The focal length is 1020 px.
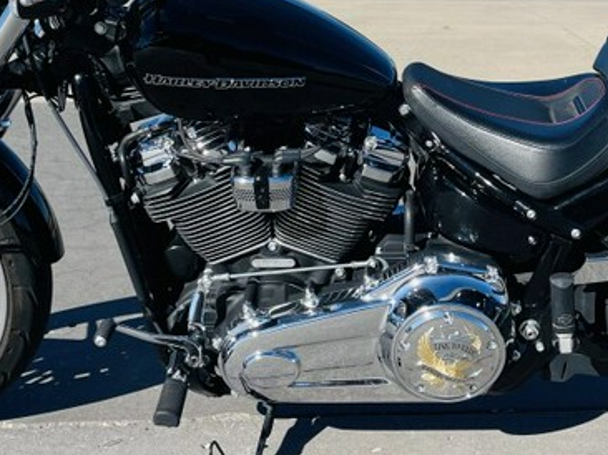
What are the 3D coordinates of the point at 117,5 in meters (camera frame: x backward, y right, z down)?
(-2.34, -0.43, -0.51)

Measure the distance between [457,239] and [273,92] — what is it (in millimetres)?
636

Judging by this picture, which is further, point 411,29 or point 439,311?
point 411,29

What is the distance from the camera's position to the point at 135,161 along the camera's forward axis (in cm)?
261

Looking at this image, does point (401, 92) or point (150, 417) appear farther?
point (150, 417)

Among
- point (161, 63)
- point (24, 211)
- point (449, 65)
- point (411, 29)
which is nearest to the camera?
point (161, 63)

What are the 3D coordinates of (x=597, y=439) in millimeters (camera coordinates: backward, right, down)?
(-3008, 861, 619)

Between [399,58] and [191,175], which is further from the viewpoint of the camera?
[399,58]

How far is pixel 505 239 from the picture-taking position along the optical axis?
266 cm

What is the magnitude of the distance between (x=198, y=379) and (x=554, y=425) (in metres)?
1.08

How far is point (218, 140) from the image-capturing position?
100 inches

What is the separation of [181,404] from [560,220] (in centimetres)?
111

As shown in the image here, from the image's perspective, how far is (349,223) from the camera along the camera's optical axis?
8.62 ft

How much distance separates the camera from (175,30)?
2406mm

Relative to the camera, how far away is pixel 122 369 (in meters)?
3.48

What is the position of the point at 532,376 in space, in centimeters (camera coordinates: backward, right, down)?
(-310, 69, 45)

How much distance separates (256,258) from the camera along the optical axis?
2694mm

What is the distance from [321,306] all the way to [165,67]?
73 cm

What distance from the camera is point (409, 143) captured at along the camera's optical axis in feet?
8.55

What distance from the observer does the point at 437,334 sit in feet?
8.41

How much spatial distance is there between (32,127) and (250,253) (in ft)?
2.46

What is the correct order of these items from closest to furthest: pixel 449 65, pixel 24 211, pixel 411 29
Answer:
pixel 24 211 < pixel 449 65 < pixel 411 29

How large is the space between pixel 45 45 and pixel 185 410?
1.24 meters
